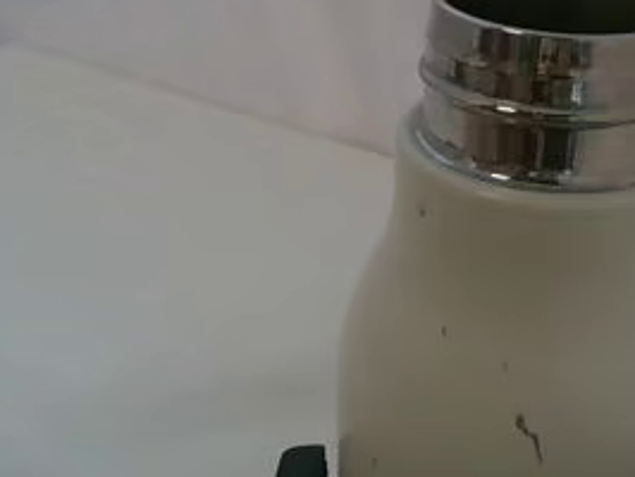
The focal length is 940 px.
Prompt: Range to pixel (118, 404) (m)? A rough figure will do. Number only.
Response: 0.41

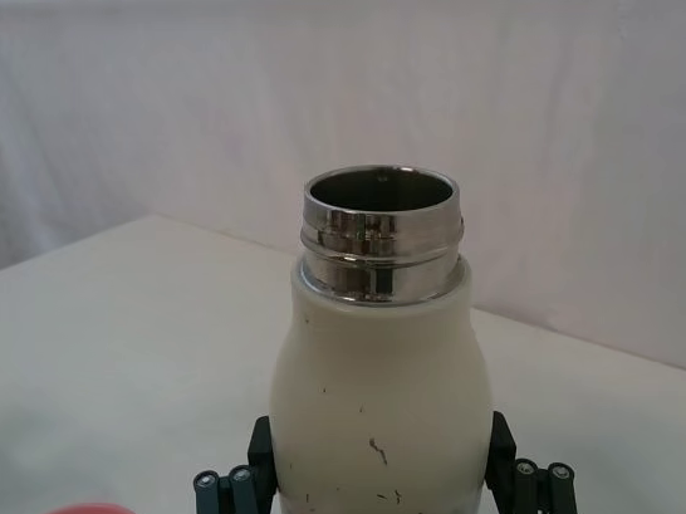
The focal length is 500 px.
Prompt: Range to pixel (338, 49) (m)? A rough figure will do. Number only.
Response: 0.46

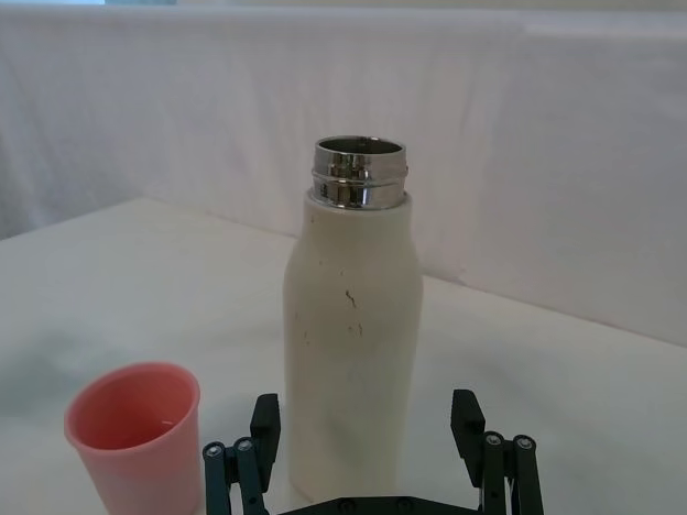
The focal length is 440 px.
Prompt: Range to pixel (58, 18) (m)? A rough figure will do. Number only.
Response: 0.69

